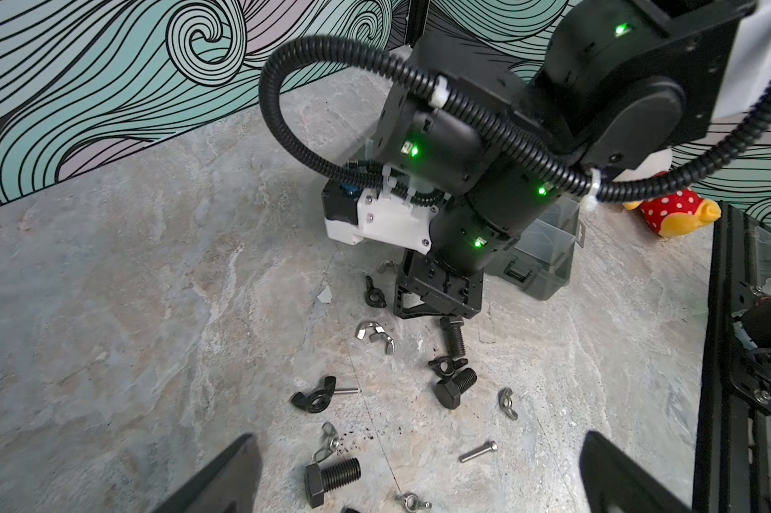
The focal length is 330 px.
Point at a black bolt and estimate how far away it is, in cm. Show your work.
Location: (324, 479)
Edges: (305, 486), (358, 479)
Apparent span = √((358 - 305)² + (486 - 479)²) = 53 px
Real span ≈ 4.0 cm
Depth = focal length · real span / apparent span = 330 · 4.0 / 53 = 24.9 cm
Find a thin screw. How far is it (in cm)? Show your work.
Location: (488, 446)
Edges: (458, 458), (496, 444)
Apparent span = √((496 - 458)² + (458 - 444)²) = 40 px
Real span ≈ 3.7 cm
Depth = focal length · real span / apparent span = 330 · 3.7 / 40 = 30.5 cm
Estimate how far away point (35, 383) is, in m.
0.263
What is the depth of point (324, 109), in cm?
55.5
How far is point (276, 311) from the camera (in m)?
0.338
